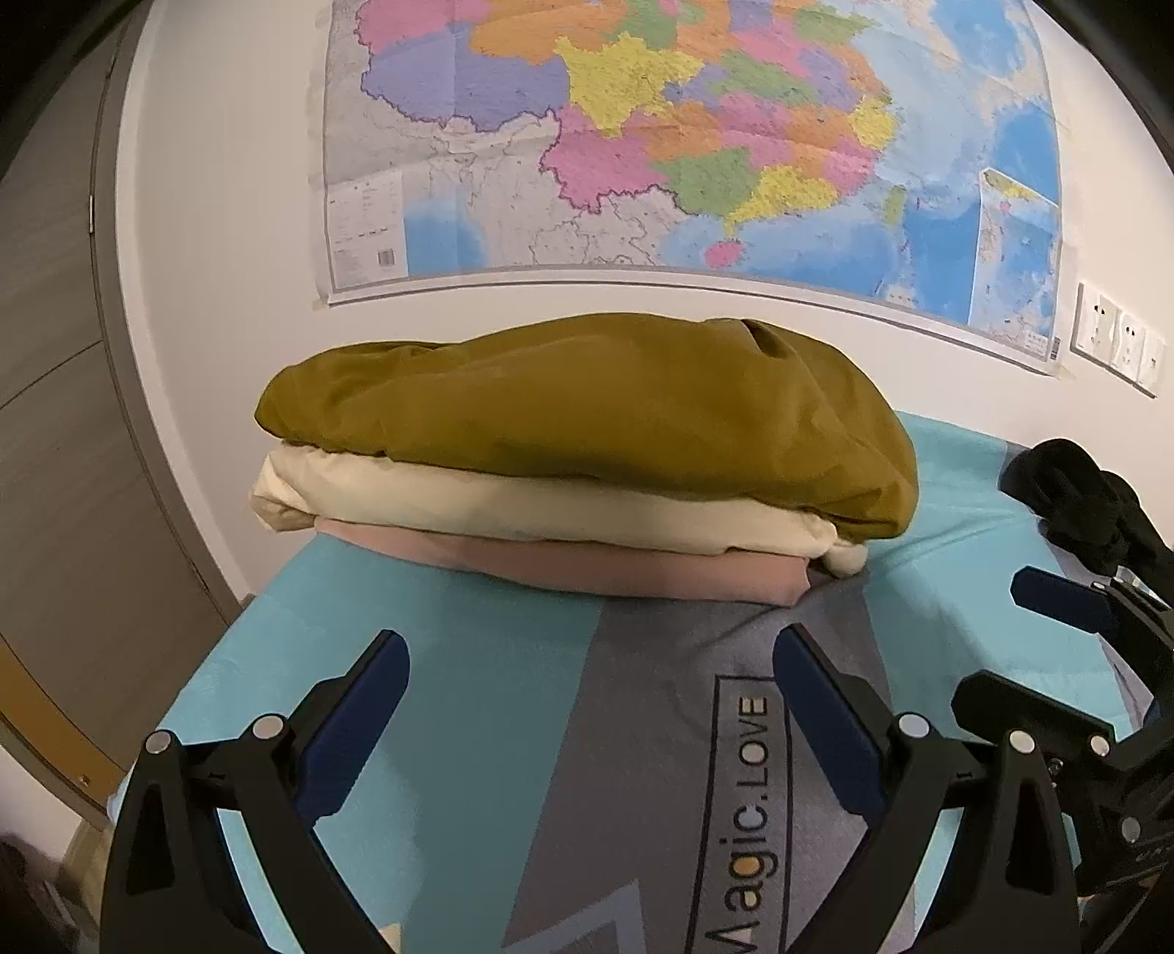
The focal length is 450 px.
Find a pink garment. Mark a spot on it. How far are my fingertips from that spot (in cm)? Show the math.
Where the fingertips would meet: pixel (585, 618), depth ≈ 13.1 cm
Pink garment: pixel (587, 561), depth ≈ 25.1 cm
Forward = object depth − fingertip depth = 25.1 − 13.1 = 12.0 cm
Right of the fingertips ≈ 0.1 cm
Down from the fingertips ≈ -0.1 cm
Total distance = √(forward² + right² + down²) = √(12.0² + 0.1² + (-0.1)²) = 12.0 cm
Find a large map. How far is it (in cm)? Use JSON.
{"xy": [660, 147], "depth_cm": 32.2}
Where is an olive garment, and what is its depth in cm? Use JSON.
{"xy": [602, 418], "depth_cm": 23.4}
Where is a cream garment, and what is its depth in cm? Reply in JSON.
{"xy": [529, 505], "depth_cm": 24.9}
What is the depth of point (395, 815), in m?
0.15
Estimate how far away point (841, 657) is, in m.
0.22
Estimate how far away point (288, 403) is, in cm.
29.3
